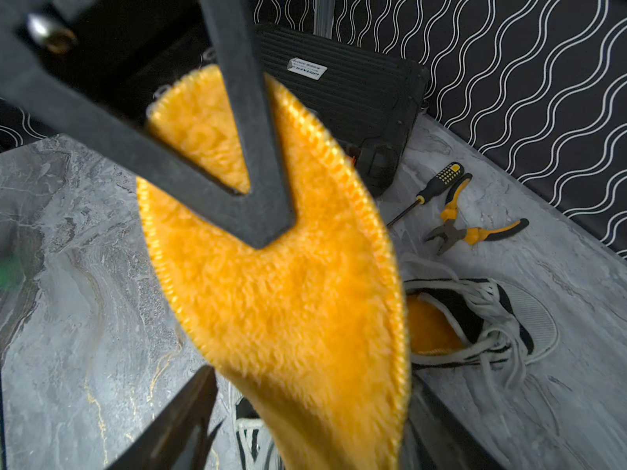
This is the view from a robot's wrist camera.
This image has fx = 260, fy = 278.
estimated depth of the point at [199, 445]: 79 millimetres
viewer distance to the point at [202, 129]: 71 millimetres
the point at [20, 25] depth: 51 millimetres
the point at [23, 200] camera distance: 374 millimetres
